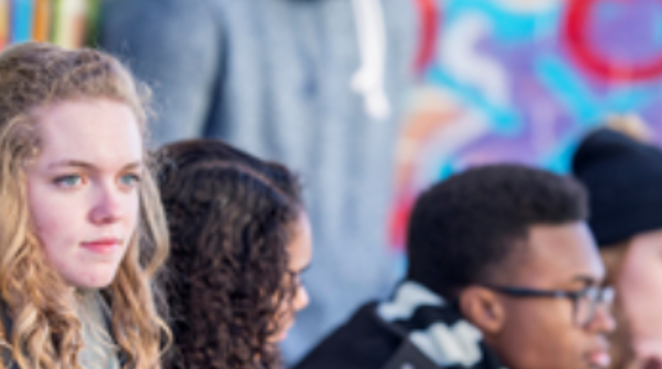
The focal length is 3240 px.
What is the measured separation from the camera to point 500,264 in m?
7.94

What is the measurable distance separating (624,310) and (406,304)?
5.21ft

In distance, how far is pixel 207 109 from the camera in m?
9.12

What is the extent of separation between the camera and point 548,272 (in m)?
7.88

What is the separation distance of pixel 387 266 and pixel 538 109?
4.20ft

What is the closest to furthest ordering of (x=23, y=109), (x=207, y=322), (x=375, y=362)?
(x=23, y=109), (x=207, y=322), (x=375, y=362)

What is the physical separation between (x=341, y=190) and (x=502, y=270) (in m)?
1.95

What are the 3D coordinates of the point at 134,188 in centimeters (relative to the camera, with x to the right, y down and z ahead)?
(-33, 1, 541)

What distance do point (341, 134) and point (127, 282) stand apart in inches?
163

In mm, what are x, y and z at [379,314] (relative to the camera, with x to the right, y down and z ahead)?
(118, 314, 7837)

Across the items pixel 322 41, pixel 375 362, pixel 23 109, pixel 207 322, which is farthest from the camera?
pixel 322 41

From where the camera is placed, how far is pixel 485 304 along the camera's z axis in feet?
26.1

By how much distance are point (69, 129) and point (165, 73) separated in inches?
143

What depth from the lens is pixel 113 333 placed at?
5618 millimetres

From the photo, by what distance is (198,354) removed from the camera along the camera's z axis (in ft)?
20.5

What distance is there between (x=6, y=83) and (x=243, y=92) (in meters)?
3.91

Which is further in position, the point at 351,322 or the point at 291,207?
the point at 351,322

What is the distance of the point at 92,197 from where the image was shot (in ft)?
17.2

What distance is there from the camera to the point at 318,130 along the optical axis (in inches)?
380

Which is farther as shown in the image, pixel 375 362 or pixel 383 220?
pixel 383 220

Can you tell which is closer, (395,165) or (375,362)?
(375,362)

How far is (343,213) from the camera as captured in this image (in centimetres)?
981

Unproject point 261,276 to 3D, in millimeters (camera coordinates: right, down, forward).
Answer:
(-136, 179, 6334)
